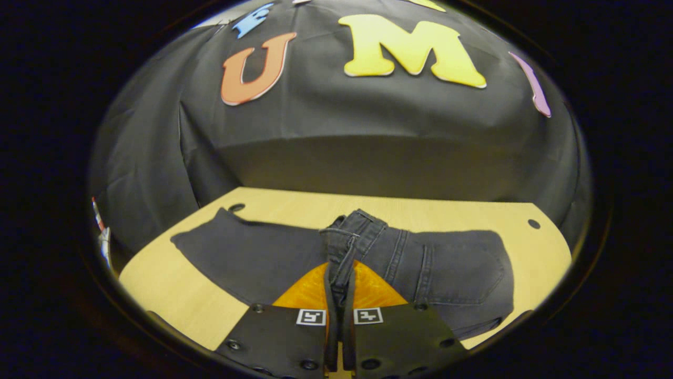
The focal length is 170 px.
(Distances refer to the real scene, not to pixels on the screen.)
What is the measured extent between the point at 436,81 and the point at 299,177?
1.328ft

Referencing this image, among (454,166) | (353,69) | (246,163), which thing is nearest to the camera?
(353,69)

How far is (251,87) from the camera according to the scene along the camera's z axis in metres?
0.30

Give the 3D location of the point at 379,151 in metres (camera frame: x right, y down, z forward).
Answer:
(0.086, -0.097, 0.325)

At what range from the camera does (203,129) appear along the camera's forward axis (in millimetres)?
376

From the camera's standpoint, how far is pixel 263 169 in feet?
1.37

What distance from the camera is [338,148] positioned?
0.34 metres

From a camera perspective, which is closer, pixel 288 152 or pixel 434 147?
pixel 434 147

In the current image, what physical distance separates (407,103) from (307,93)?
0.20m

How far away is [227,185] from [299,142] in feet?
1.13

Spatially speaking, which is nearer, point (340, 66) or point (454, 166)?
point (340, 66)

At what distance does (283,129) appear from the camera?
0.33 m

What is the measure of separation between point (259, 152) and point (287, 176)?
101mm

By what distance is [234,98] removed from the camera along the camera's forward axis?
1.061 ft

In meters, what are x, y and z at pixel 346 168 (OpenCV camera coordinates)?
(0.020, -0.064, 0.371)

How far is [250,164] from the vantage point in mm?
414

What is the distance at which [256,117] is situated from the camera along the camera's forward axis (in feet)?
1.10

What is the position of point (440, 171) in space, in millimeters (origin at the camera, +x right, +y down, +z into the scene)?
(235, -56, 328)

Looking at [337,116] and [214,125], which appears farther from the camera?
[214,125]

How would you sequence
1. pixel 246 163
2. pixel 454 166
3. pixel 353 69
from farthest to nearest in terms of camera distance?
1. pixel 246 163
2. pixel 454 166
3. pixel 353 69

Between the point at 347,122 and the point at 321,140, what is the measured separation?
6.8 centimetres

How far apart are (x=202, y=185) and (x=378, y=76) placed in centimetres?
66.3

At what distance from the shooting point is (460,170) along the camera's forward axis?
1.023 ft
